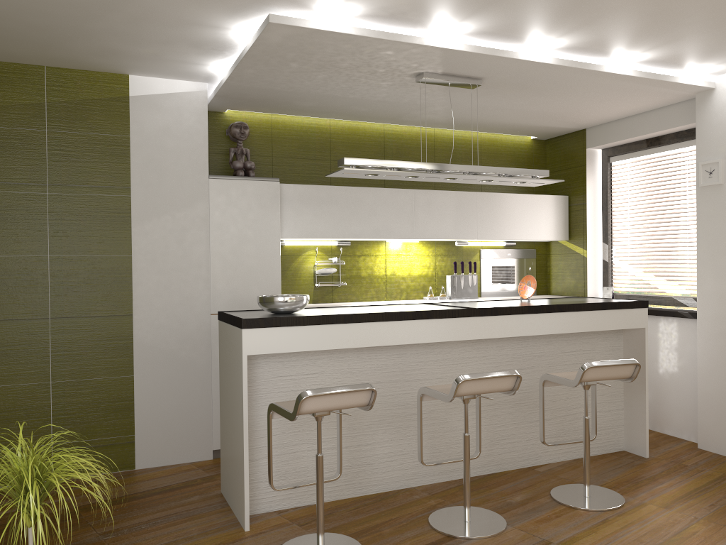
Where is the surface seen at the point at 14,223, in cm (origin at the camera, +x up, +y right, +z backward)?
(32, -227, -409)

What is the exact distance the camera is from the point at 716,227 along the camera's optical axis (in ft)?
15.0

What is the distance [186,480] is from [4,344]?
1.47 m

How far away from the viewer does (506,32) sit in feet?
12.0

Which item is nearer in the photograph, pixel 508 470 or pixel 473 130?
pixel 508 470

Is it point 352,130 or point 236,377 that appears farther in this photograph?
point 352,130

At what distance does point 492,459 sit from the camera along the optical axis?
4.24 m

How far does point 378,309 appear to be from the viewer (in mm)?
3965

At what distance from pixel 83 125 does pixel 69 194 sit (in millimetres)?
476

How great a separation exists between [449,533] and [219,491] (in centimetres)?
152

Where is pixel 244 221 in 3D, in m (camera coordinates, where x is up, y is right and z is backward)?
(0.38, -0.88, -4.70)

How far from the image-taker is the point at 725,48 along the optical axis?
3978mm

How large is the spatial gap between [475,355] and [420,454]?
0.93m

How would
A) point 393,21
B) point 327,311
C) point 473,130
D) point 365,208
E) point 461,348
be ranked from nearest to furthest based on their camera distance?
1. point 393,21
2. point 327,311
3. point 461,348
4. point 365,208
5. point 473,130

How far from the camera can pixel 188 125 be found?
4.54 meters

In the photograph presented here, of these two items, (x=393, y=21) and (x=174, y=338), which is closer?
(x=393, y=21)

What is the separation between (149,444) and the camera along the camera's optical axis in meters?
4.44

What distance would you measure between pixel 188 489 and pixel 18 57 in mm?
2941

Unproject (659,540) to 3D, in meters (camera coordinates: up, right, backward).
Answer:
(-1.36, 1.50, -3.19)

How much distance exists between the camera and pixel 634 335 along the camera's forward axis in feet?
15.1

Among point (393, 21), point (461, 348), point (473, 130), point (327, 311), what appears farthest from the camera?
point (473, 130)

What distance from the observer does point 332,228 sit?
5126 millimetres

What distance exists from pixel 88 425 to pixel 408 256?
2.99m
